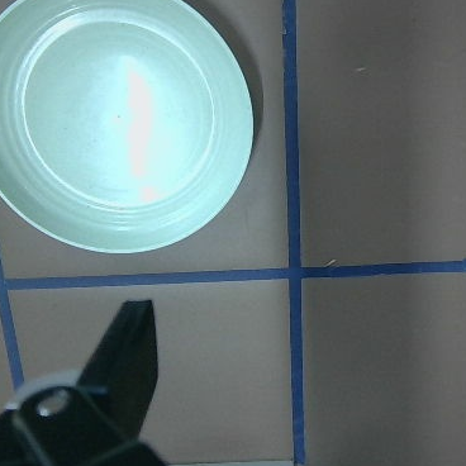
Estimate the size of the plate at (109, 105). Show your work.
Physical size ≈ 19.8 cm
Edge pixels: (5, 11), (212, 217)
Size in pixels = √((212 − 5)² + (217 − 11)²) = 292 px
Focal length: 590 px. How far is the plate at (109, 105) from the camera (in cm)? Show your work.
Depth = focal length × physical size ÷ size in pixels = 590 × 19.8 ÷ 292 = 40.0 cm
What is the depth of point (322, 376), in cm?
51.6
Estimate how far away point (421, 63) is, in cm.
43.4
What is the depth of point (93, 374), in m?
0.111
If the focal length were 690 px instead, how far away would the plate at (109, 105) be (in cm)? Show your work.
Depth = focal length × physical size ÷ size in pixels = 690 × 19.8 ÷ 292 = 46.8 cm
